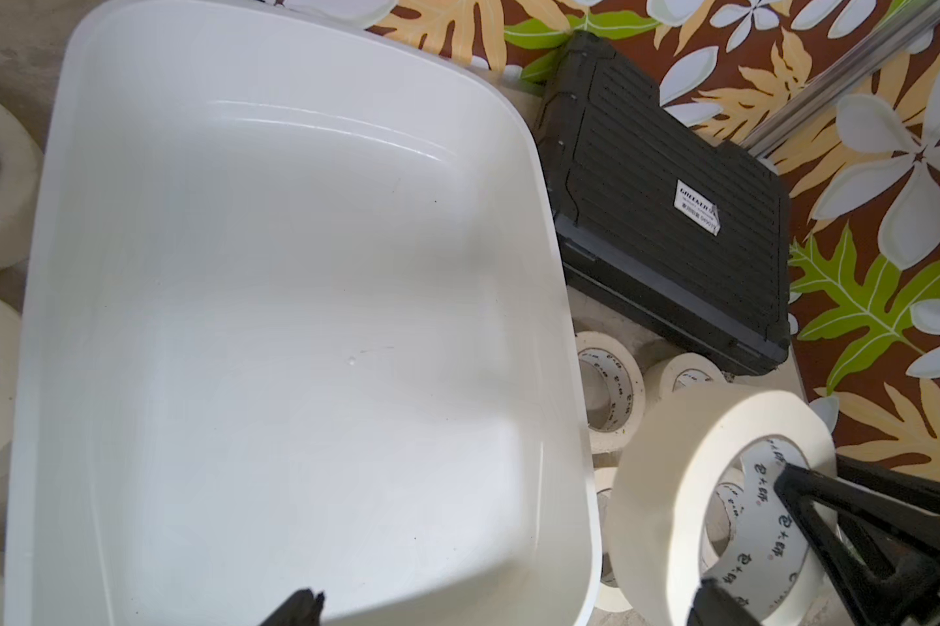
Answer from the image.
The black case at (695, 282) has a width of 36.3 centimetres.
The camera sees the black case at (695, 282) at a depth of 47.6 centimetres.
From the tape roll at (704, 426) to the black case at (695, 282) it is 34.0 centimetres.
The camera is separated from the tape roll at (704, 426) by 17.7 centimetres.
